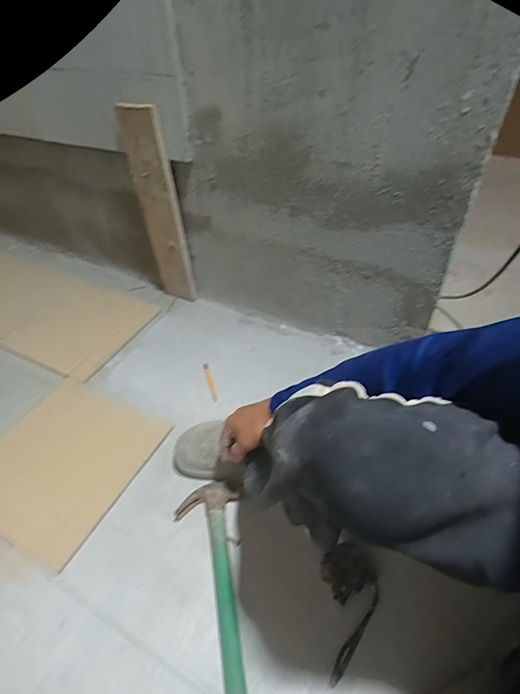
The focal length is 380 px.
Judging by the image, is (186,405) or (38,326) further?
(38,326)

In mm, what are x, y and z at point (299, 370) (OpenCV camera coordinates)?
(98, 59, 937)

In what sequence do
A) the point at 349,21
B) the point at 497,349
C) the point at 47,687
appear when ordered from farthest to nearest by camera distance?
the point at 349,21, the point at 47,687, the point at 497,349

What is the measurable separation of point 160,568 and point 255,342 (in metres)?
0.542

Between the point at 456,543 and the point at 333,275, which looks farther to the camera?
the point at 333,275

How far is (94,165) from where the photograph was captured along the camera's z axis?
0.922 m

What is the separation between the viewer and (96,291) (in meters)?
1.147

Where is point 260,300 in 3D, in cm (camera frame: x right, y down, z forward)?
(0.1, -11.7, 96.1)

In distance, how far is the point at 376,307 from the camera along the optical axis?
2.658ft

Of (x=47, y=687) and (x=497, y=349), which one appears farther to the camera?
(x=47, y=687)

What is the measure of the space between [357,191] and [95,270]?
0.856 metres

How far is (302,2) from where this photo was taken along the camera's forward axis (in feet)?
1.864

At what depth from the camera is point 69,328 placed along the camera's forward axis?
1.090 m

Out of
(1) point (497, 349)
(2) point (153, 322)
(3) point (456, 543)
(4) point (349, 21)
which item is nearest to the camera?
(3) point (456, 543)

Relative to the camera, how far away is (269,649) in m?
0.511

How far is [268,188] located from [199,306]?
0.386 metres

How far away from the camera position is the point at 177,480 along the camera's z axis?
2.259 feet

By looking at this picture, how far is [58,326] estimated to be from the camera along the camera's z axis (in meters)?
1.087

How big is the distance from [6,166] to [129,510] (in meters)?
1.030

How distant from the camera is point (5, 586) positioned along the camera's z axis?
584 millimetres

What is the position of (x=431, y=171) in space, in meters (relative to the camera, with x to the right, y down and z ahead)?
(0.280, -0.287, 0.621)

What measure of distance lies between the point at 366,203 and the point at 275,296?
0.320 m

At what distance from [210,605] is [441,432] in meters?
0.482
